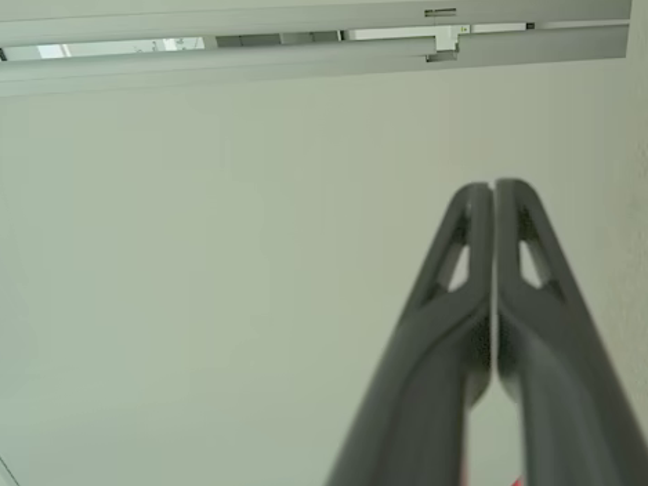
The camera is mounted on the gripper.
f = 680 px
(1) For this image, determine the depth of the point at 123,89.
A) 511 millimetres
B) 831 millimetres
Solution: B) 831 millimetres
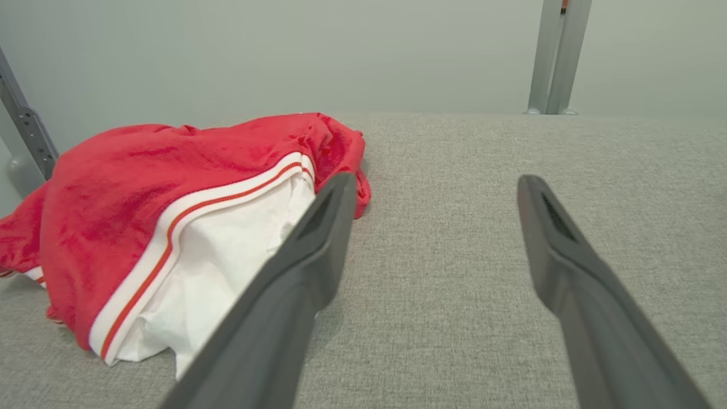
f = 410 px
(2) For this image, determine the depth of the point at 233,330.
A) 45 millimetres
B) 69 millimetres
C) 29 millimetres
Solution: B) 69 millimetres
